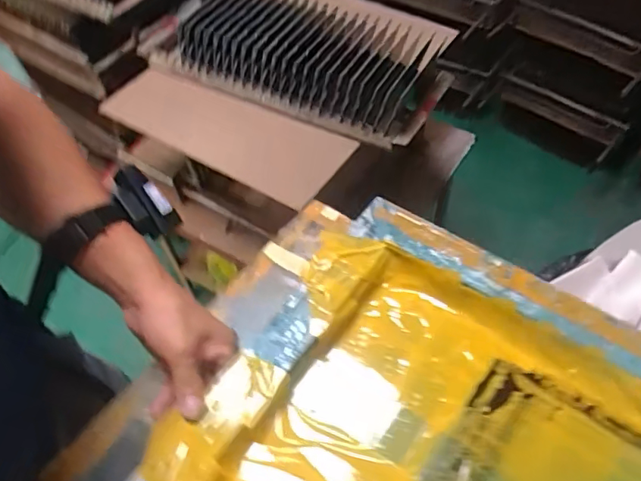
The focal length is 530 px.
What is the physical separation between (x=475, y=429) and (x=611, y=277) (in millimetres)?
605

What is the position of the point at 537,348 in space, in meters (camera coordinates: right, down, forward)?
(0.194, 0.097, 0.464)

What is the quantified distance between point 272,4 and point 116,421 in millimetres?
719

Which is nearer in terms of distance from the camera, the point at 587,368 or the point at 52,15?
the point at 587,368

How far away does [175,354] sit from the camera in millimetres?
437

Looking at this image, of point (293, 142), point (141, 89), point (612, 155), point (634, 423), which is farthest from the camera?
point (612, 155)

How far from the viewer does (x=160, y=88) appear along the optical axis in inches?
37.99

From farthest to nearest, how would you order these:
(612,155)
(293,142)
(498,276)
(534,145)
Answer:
(534,145), (612,155), (293,142), (498,276)

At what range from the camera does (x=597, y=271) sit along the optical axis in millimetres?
910

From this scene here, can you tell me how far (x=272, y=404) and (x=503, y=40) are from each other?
1.518 metres

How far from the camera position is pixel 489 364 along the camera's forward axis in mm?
467

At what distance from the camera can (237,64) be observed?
888 mm

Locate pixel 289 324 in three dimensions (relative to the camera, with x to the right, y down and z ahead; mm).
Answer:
(-28, 77, 480)

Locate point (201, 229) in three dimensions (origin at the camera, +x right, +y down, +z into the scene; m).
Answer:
(-0.229, -0.019, 1.032)

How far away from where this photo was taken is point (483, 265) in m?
0.504

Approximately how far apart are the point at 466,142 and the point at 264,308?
2.442 ft

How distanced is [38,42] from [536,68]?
4.394 ft

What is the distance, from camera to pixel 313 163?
806mm

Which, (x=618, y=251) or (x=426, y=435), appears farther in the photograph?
(x=618, y=251)

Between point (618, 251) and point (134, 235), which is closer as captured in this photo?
point (134, 235)

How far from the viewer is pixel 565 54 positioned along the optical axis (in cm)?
154.5

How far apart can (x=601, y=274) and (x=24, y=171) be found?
2.874 feet

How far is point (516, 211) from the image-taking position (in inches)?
78.95
